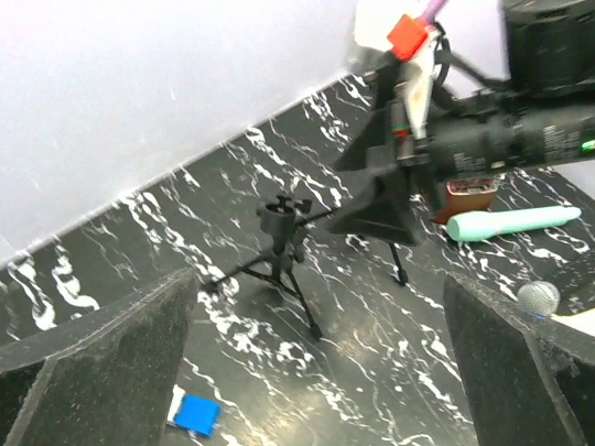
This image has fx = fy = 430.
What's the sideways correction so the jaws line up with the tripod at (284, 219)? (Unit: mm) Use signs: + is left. 32
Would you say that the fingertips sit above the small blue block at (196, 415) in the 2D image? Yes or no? yes
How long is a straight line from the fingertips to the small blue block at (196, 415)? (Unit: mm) 376
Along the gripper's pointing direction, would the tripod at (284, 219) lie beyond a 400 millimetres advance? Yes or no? no
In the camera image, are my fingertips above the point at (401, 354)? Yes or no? yes
